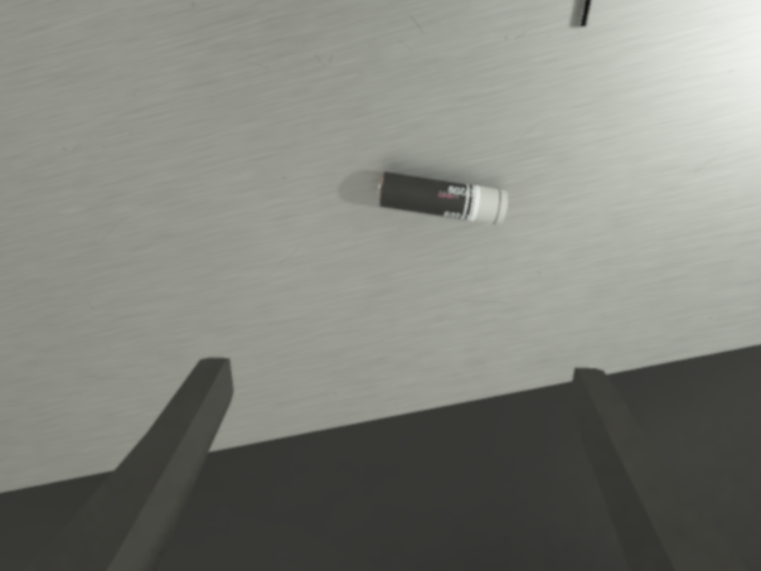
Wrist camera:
Looking at this wrist-camera photo, should the end effector go up or down to be pointed right at the spot at pixel x=106, y=430?
(A) up (B) down
-> (B)
Are my finger tips less than 21 cm off from the battery at x=442, y=198?
(A) Yes (B) No
-> (A)
Where does the spot at pixel x=122, y=206 sit laterally compared with the fingertips?
(A) 11.9 cm to the left (B) 11.9 cm to the right
-> (A)
Sideways move to line up with the spot at pixel x=106, y=430, please.
(A) 15.2 cm to the left (B) 15.2 cm to the right
-> (A)
6 cm forward along the gripper axis — would that still leave it short of the spot at pixel x=106, y=430?
(A) No (B) Yes
-> (B)
How far must the end effector move forward until its tips are level with the spot at pixel x=122, y=206?
(A) 8.4 cm (B) 5.4 cm (C) 13.1 cm (D) 3.5 cm
-> (C)
